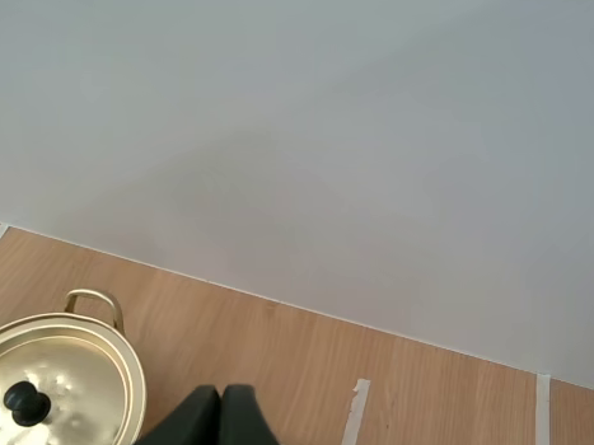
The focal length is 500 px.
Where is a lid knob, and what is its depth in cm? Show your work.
Position in the image: (28, 404)
Opposite edges: (9, 388), (42, 420)
Size in pixels = √((42 - 9)² + (420 - 388)²) = 46 px
Real size ≈ 3.4 cm
Distance from the camera = focal length · real size / size in pixels = 500 · 3.4 / 46 = 37.0 cm
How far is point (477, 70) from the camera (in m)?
0.273
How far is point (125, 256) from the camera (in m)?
0.559
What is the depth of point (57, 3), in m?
0.328
